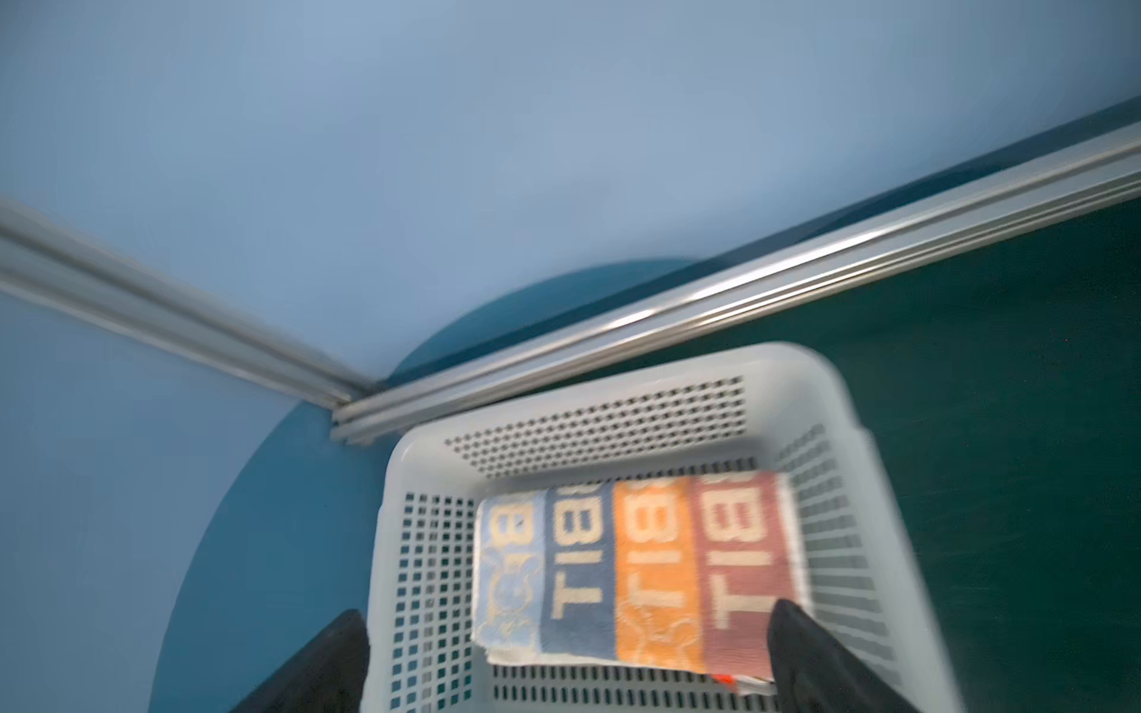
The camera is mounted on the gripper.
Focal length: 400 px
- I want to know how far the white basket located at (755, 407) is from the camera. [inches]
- 11.2 in.
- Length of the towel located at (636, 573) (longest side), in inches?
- 9.8 in.
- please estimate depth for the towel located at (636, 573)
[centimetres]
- 30.0 cm.
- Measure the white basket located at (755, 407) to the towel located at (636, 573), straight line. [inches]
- 5.7 in.
